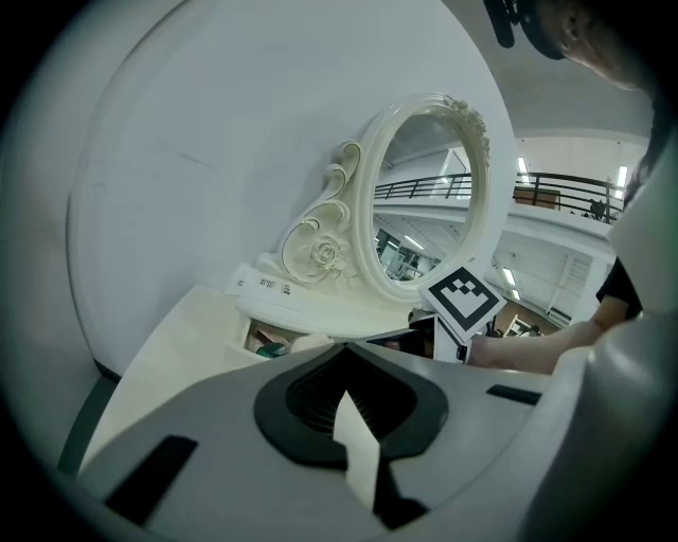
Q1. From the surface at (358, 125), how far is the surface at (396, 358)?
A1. About 16.3 in apart.

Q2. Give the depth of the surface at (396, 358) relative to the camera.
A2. Roughly 3.2 in.

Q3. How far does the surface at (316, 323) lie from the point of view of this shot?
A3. Maybe 10.0 in.

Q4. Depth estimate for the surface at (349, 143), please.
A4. About 10.5 in.

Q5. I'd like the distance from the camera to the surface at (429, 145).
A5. Around 14.2 in.

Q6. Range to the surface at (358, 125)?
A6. Looks like 11.0 in.

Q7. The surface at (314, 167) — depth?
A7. Roughly 11.4 in.

